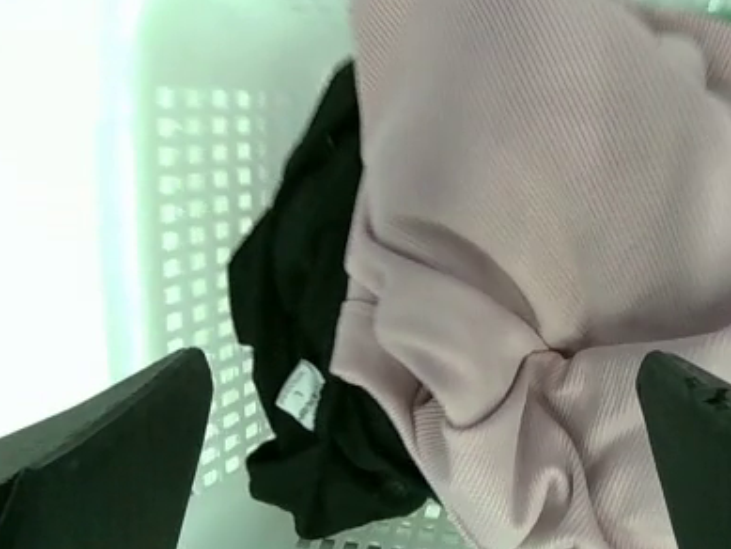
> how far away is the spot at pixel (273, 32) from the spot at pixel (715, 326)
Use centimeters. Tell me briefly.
The distance from the spot at pixel (715, 326) to the spot at pixel (273, 32) is 20.2 centimeters.
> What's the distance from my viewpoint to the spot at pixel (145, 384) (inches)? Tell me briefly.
Along the camera's viewing axis, the spot at pixel (145, 384) is 4.9 inches out.
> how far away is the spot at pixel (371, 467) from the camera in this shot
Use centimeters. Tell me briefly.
The spot at pixel (371, 467) appears at a camera distance of 27.5 centimeters.
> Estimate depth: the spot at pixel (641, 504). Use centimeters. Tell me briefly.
The spot at pixel (641, 504) has a depth from the camera of 20.4 centimeters.
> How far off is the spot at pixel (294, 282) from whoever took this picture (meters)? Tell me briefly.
The spot at pixel (294, 282) is at a depth of 0.269 meters.
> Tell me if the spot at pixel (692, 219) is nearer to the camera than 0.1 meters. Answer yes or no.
No
